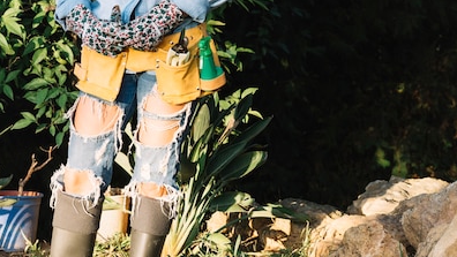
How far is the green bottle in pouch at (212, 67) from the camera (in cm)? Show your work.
Endpoints: (208, 35), (211, 92)
Actual size ≈ 17.4 cm
Size in pixels = √((211 - 208)² + (92 - 35)²) = 57 px
Focal length ≈ 1010 px
Depth = focal length × actual size / size in pixels = 1010 × 17.4 / 57 = 308.3 cm
